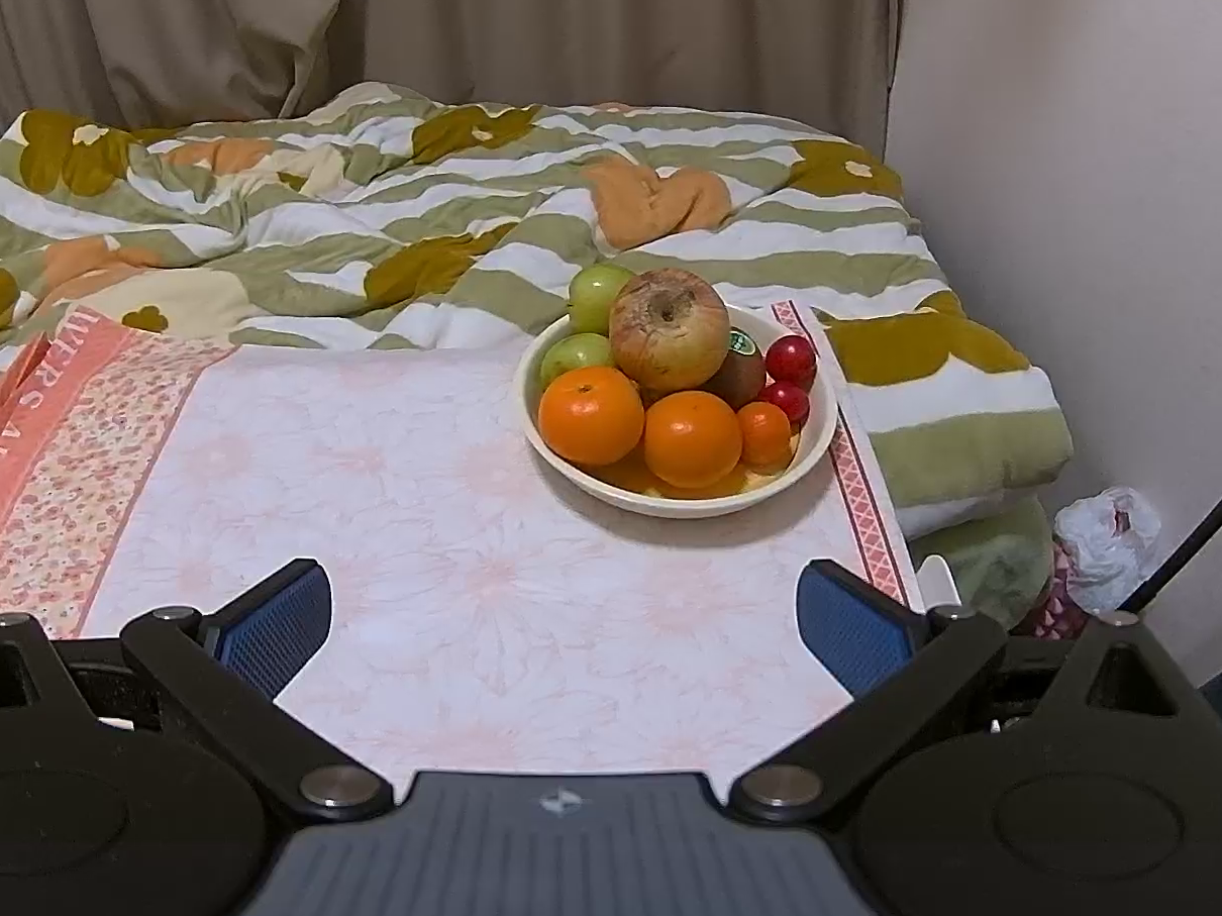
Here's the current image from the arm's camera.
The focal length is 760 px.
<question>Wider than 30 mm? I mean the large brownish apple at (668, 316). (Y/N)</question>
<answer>Y</answer>
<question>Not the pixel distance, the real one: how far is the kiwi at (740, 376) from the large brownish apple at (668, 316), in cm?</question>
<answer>About 6.9 cm, straight-line.</answer>
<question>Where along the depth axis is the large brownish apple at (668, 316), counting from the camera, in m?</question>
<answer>That's 0.428 m.</answer>
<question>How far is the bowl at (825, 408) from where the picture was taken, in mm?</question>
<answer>446 mm, roughly.</answer>
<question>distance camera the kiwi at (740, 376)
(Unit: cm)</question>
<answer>About 46.1 cm from the camera.</answer>
